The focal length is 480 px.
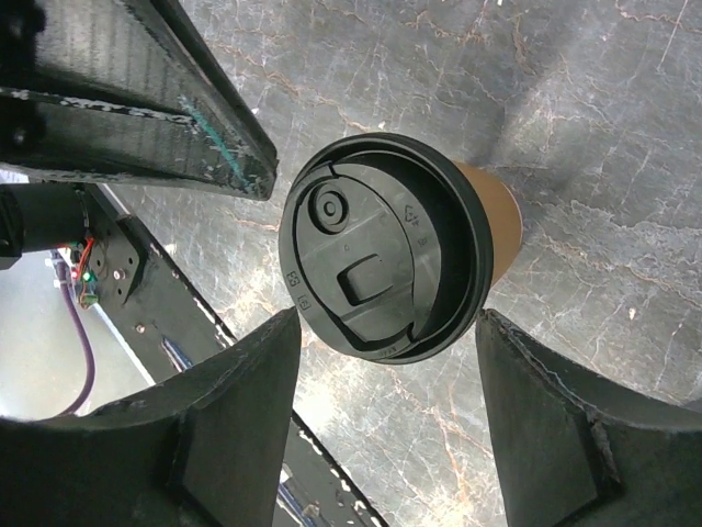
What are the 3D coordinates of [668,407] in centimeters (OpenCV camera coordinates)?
(5.1, 2.3, 7.1)

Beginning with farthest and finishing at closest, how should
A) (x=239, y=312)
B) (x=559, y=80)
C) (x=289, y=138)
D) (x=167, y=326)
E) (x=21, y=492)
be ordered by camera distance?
(x=167, y=326)
(x=239, y=312)
(x=289, y=138)
(x=559, y=80)
(x=21, y=492)

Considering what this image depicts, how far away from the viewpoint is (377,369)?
313mm

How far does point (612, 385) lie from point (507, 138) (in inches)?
7.08

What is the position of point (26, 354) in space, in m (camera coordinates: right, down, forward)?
(-0.414, 0.116, 0.643)

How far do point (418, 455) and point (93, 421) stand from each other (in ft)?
0.897

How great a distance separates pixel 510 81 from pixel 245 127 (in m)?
0.141

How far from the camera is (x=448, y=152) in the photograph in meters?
0.258

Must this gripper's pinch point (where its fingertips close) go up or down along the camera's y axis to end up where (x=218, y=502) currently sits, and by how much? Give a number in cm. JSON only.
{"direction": "down", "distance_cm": 2.3}

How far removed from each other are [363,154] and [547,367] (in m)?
0.104

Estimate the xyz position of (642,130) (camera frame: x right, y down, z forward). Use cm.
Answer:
(13.0, -6.0, 20.1)

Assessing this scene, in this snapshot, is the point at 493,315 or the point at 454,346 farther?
the point at 454,346

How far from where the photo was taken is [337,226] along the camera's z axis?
0.173m

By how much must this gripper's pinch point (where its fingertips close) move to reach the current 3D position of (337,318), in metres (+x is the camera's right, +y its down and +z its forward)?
(-0.017, 0.004, 0.033)

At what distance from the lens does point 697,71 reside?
0.185 m

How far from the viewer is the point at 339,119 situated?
0.297 metres

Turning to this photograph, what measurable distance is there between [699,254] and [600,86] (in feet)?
0.287

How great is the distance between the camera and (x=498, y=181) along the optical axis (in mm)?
239

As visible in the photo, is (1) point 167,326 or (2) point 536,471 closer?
(2) point 536,471

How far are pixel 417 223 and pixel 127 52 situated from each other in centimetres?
9.9

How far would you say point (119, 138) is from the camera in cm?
15.7

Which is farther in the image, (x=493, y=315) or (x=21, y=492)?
(x=493, y=315)

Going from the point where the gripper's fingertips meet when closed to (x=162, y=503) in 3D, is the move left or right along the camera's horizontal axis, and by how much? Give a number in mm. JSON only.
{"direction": "left", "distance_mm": 36}

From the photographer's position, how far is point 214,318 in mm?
407

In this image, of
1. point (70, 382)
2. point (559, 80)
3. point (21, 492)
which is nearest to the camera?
point (21, 492)

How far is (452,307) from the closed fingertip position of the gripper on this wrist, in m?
0.026

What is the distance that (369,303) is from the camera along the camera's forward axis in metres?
0.170
